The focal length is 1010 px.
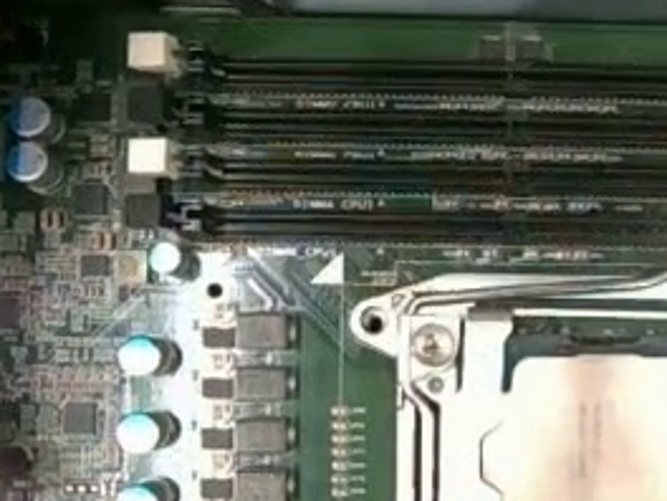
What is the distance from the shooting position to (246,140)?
8.28 inches

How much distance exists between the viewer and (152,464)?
0.208 m

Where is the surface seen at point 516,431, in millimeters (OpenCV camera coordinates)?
(36, 35, 192)

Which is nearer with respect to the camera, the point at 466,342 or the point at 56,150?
the point at 466,342

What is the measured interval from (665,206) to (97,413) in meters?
0.123

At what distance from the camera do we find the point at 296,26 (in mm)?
214

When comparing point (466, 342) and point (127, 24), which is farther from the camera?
point (127, 24)

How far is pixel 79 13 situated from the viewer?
0.727 feet

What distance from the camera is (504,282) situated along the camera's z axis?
0.202m

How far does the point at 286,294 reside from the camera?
0.208 meters

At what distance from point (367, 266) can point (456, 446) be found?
41 mm

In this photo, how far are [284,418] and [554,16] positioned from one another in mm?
99

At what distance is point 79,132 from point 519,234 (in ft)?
0.301

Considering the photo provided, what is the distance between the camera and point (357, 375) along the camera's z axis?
20.5cm

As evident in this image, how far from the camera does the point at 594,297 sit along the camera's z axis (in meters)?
0.200

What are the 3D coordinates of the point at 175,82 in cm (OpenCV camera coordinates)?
(-2.9, -3.2, 20.5)

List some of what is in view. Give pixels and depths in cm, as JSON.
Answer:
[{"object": "cpu cover", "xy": [445, 464], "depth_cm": 19.5}]
